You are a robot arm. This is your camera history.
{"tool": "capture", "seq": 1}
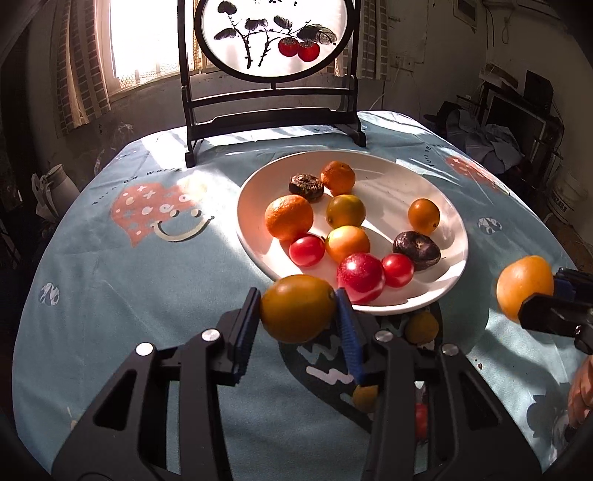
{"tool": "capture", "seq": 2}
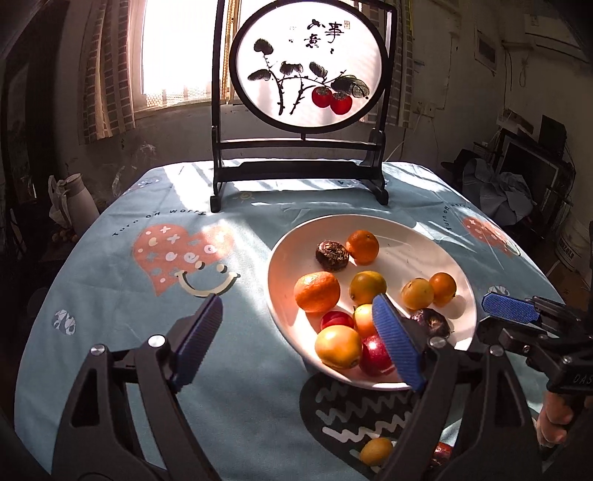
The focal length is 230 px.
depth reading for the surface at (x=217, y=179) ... 40.1 cm
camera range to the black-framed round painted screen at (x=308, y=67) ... 34.3 cm
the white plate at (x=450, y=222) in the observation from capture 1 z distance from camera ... 22.6 cm
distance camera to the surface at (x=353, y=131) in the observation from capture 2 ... 103.2 cm
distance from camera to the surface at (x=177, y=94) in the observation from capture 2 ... 78.0 cm
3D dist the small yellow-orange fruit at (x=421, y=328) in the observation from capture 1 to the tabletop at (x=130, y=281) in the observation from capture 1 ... 27.0 cm
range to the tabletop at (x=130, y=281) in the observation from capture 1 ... 18.4 cm
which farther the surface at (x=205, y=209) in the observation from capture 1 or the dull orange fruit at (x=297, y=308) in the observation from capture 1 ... the surface at (x=205, y=209) in the observation from capture 1
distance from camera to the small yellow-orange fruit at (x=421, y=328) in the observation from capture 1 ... 14.7 cm
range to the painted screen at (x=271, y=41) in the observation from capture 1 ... 31.3 cm
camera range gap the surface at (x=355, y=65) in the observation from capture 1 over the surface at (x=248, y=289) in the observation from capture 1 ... 18.3 cm
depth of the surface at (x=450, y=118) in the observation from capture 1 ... 85.5 cm
